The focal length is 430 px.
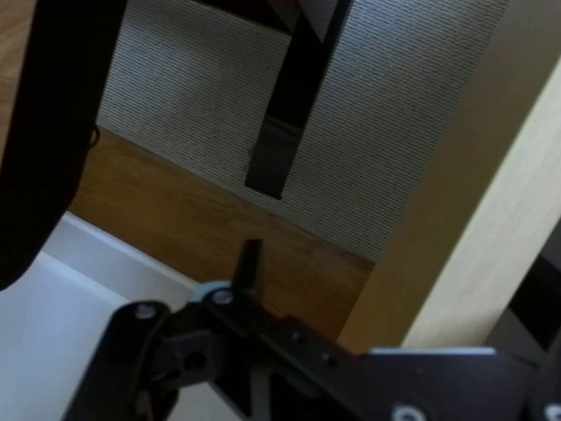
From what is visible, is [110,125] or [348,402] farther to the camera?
[110,125]

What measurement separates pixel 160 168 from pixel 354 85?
1.467 ft

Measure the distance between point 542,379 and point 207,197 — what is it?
2.857 ft

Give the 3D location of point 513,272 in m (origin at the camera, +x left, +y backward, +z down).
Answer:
(-0.074, -0.134, 0.020)

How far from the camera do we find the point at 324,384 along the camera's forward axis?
0.078 m

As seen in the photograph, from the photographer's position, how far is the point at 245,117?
870 mm

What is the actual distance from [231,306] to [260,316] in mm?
10

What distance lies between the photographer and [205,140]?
2.961 feet

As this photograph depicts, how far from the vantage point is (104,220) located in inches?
39.24

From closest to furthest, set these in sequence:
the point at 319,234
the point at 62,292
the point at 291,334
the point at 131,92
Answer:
the point at 291,334
the point at 62,292
the point at 319,234
the point at 131,92

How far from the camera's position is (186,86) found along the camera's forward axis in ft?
2.935

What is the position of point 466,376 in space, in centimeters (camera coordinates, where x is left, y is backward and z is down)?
(-3.9, -8.8, 3.5)

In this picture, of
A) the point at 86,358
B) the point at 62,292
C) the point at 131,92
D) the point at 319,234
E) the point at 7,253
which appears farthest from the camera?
the point at 131,92

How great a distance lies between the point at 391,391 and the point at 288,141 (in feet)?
2.221

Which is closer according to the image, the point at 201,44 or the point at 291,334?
the point at 291,334

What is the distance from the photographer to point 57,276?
0.787m

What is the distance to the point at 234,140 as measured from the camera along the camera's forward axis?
88.5 centimetres

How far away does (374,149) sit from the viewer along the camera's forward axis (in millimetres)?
809

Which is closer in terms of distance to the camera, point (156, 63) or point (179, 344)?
point (179, 344)

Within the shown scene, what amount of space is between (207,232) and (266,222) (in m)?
0.136

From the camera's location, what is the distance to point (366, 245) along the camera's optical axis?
840 mm

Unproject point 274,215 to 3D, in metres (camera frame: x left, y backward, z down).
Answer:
(0.012, -0.885, 0.010)

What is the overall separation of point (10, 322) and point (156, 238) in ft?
1.177
